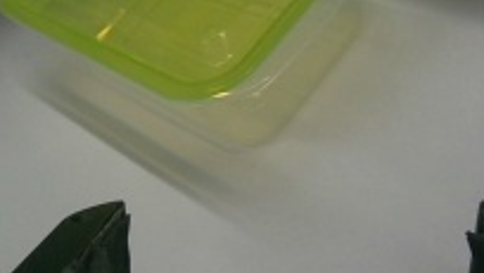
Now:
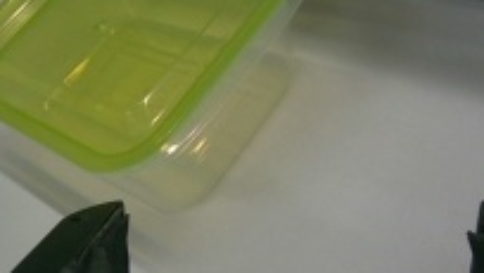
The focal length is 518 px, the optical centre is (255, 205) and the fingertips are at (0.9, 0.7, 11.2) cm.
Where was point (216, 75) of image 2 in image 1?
[293, 20]
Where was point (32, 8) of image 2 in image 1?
out of view
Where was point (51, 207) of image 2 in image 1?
[102, 141]
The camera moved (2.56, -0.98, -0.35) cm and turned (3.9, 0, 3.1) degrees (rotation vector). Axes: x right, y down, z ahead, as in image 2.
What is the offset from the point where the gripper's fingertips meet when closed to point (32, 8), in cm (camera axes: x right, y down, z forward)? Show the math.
Match in image 1: out of view, so can't triangulate
Estimated depth ~ 24.7 cm
Right of the camera = (x - centre x) * depth / focal length = (32 - 255) * 24.7 / 518 = -10.6 cm
Down from the camera = (y - centre y) * depth / focal length = (8 - 205) * 24.7 / 518 = -9.4 cm
Offset = (right, down, depth) - fingertips = (-10.6, -9.4, 24.7) - (0.9, 0.7, 11.2) = (-11.5, -10.1, 13.5) cm
Between the fingers? no
